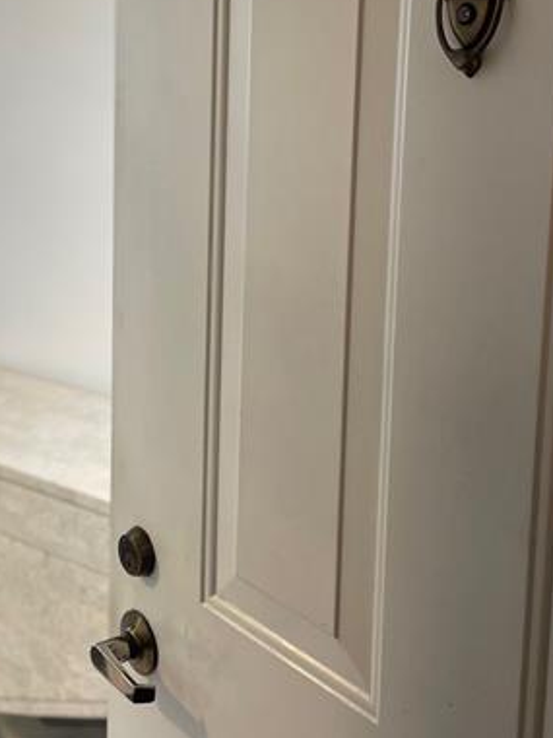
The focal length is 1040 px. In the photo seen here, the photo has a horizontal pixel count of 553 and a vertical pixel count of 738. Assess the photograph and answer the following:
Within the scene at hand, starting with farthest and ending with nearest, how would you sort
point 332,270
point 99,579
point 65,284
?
point 65,284, point 99,579, point 332,270

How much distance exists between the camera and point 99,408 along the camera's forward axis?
218 centimetres

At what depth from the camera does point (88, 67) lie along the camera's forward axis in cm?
211

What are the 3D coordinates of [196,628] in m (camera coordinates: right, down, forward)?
(-0.08, 0.25, 1.05)

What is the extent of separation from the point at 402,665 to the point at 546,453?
0.76ft

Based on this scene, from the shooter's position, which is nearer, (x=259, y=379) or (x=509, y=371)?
(x=509, y=371)

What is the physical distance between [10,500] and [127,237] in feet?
3.26

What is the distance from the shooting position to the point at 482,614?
2.57 feet

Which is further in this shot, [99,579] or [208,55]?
[99,579]

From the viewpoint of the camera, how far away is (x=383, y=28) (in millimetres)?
744

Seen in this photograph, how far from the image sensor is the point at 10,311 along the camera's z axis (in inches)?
93.8

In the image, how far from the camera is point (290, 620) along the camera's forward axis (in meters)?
0.94

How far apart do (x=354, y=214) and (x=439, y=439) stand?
178mm

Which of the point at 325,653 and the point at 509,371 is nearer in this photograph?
the point at 509,371

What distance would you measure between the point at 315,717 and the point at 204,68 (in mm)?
566

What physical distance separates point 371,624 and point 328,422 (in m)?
0.16

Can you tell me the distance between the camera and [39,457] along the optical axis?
192cm

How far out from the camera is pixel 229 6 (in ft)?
2.83

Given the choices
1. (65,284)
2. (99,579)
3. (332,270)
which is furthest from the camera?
(65,284)

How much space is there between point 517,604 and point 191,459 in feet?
1.17

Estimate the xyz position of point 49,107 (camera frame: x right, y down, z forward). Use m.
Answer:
(-0.50, -0.57, 2.19)

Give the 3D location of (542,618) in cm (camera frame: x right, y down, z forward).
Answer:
(18, 16, 75)

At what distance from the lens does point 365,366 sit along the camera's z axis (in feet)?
2.70
